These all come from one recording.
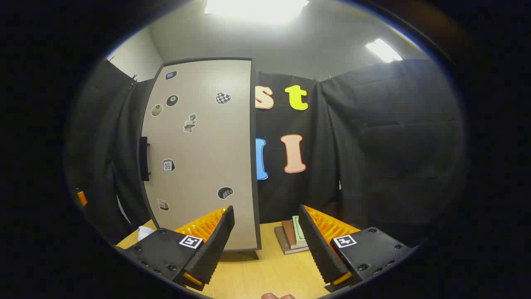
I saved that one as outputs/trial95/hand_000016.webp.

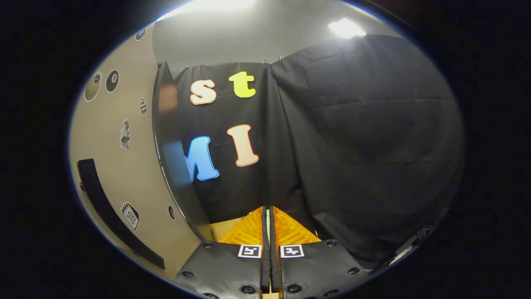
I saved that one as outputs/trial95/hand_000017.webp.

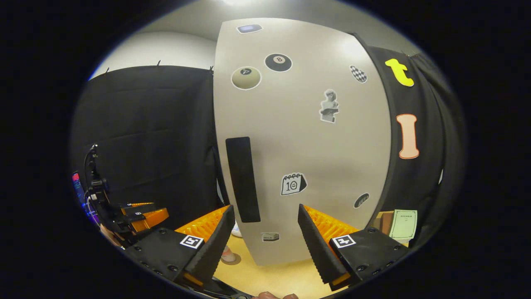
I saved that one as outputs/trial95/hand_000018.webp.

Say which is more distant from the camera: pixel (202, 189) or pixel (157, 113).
Pixel (202, 189).

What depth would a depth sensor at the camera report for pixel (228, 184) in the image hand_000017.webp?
~0.797 m.

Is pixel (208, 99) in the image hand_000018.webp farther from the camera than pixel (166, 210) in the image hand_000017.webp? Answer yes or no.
Yes.

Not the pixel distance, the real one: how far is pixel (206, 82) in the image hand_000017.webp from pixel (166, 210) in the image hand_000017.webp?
~0.902 m.

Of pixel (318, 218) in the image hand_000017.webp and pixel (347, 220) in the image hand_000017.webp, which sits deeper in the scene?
Pixel (318, 218) in the image hand_000017.webp.

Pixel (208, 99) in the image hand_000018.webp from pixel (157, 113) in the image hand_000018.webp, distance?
~0.467 m.

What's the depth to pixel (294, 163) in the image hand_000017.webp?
~0.908 m.

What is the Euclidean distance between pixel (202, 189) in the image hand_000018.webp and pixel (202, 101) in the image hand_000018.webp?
~0.799 m.

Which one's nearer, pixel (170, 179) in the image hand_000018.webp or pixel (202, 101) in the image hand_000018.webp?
Pixel (170, 179) in the image hand_000018.webp.

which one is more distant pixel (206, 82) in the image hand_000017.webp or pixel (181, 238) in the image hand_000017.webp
Pixel (206, 82) in the image hand_000017.webp.

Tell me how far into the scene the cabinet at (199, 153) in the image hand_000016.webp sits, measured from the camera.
~0.342 m.

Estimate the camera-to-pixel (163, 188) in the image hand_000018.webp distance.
~0.663 m.

